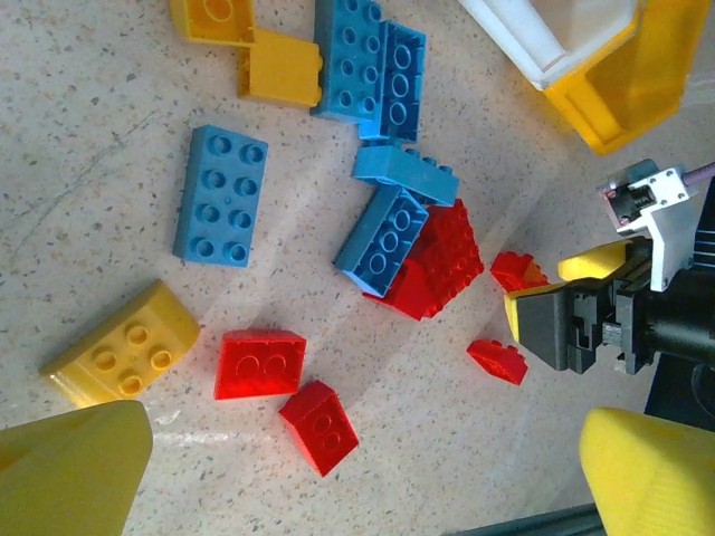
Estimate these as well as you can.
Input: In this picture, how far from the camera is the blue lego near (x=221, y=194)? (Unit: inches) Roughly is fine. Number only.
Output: 8
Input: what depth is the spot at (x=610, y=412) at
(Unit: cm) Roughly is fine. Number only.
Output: 8
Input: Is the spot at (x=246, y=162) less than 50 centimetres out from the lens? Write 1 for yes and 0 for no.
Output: 1
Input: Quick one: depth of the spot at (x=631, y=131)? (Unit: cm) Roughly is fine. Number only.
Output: 38
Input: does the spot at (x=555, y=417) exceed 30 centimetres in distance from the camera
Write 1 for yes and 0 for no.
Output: 1
